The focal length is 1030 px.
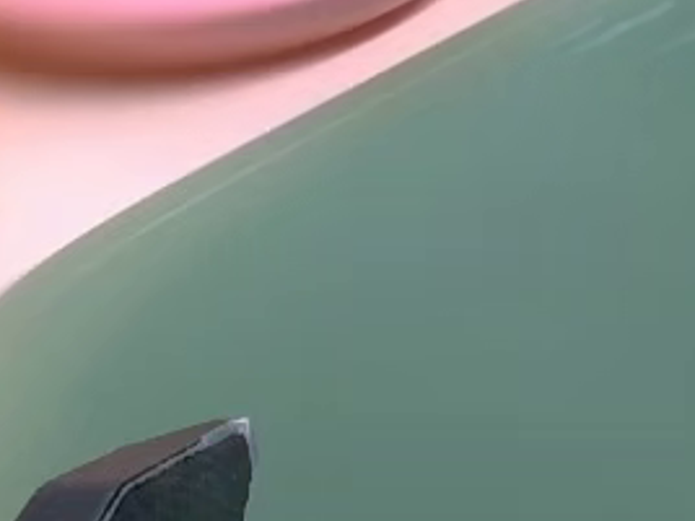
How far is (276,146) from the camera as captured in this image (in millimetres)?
255

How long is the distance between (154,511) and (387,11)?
0.231 metres

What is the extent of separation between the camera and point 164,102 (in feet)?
0.913

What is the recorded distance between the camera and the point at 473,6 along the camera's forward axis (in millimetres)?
297

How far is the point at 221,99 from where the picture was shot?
0.907 ft

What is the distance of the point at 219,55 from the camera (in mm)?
277

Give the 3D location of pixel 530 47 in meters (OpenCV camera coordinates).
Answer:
(0.049, -0.056, 0.274)

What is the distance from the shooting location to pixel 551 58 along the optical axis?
0.883 feet

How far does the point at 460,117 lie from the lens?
255 mm

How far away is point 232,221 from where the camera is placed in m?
0.236

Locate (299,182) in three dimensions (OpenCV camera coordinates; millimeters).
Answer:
(-10, -17, 243)

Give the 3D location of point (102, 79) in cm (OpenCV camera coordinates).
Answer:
(-6.3, -4.7, 28.9)

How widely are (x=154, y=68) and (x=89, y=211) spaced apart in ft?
0.191

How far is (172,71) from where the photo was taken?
11.35 inches

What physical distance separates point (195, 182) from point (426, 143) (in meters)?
0.054
